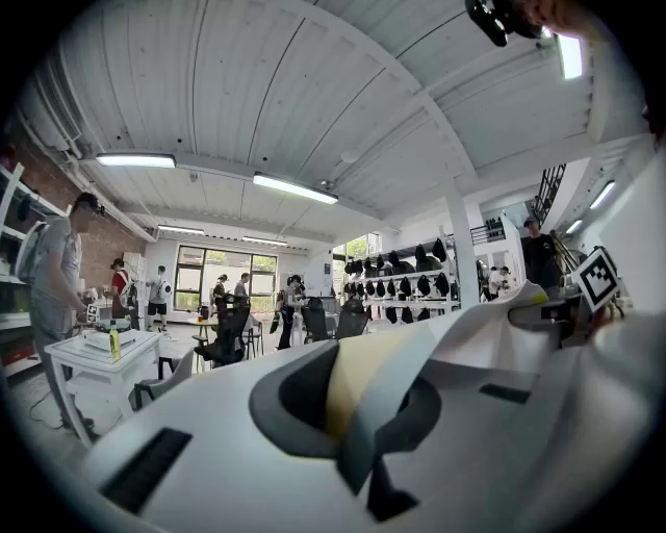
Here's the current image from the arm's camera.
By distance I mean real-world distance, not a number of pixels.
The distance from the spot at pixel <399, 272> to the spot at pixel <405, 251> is 0.3 metres.
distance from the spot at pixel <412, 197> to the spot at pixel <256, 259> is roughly 4.4 metres
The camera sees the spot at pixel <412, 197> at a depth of 2.6 metres.
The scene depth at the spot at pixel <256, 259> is 4.5 metres.
